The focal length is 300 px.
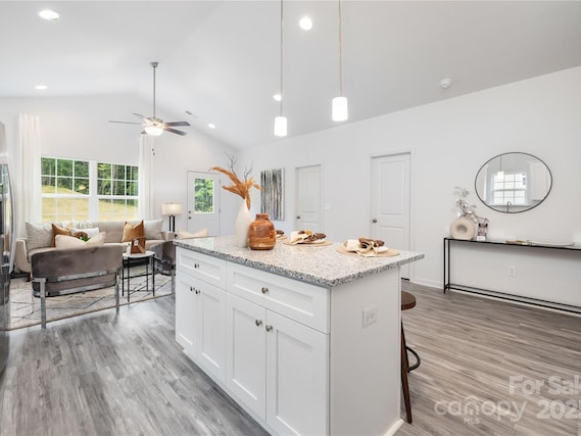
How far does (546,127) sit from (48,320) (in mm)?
5669

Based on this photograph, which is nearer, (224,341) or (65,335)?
(224,341)

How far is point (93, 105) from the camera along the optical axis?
5.79 meters

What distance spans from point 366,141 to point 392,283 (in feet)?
12.6

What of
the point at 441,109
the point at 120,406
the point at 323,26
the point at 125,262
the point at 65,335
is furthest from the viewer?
the point at 125,262

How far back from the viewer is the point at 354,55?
365 centimetres

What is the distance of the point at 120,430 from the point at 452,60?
4.39m

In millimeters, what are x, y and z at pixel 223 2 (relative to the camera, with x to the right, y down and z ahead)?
(-782, -2497, 3430)

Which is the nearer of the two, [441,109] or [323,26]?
[323,26]

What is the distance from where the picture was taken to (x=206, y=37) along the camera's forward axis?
405 cm

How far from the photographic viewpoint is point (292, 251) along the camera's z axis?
183 centimetres

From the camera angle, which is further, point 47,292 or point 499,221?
point 499,221

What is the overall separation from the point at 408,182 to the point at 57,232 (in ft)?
18.5

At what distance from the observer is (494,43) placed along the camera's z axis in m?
3.07

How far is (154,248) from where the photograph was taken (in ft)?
12.5

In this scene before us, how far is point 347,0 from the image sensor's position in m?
2.97

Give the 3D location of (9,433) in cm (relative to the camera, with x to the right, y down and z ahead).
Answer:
(-146, 112, 153)

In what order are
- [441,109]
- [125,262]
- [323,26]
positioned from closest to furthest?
[323,26]
[441,109]
[125,262]

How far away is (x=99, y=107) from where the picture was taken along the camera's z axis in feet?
19.2

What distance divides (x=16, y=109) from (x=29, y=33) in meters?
2.74

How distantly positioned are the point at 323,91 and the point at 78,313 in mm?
4225

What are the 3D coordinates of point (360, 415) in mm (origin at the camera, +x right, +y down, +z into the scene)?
(322, 901, 1360)

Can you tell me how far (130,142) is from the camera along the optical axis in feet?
20.5
